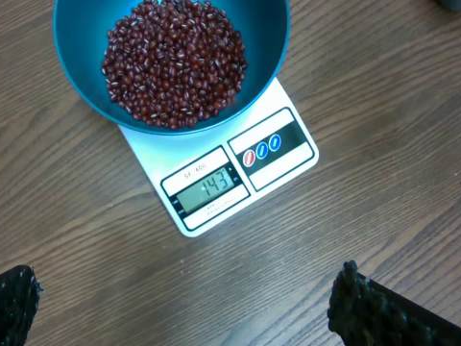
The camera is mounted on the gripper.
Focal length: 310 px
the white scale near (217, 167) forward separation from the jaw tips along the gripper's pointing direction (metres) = 0.194
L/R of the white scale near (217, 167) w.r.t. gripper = right
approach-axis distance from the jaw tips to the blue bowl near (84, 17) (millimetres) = 205
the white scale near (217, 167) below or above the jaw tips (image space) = above
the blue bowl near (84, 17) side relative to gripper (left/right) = left
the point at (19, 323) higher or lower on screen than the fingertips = lower
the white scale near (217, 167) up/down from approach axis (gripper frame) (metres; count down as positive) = 0.051
